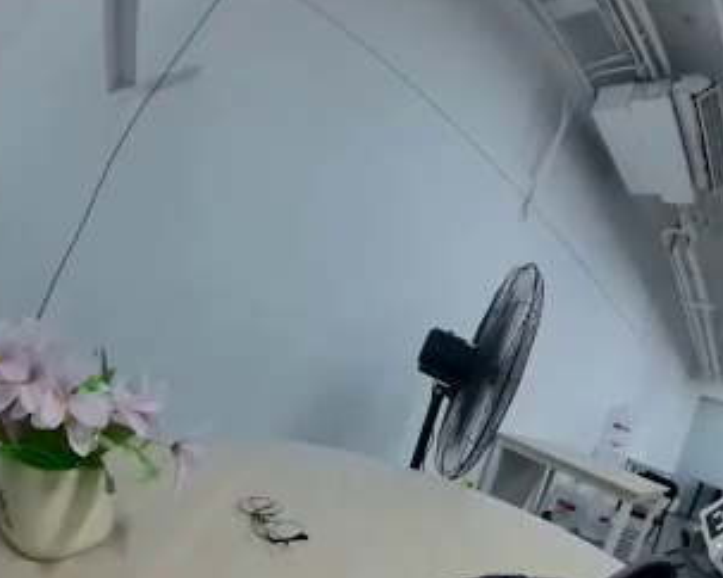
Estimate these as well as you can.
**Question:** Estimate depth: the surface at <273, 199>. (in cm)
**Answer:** 142.6 centimetres

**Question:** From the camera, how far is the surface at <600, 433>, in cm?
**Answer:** 295.5 centimetres

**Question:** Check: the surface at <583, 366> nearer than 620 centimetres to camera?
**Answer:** yep

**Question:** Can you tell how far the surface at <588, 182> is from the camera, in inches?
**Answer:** 93.0 inches

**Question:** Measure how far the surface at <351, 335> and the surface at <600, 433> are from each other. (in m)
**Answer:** 3.086 metres

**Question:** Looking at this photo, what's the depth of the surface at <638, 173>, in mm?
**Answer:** 2170 millimetres

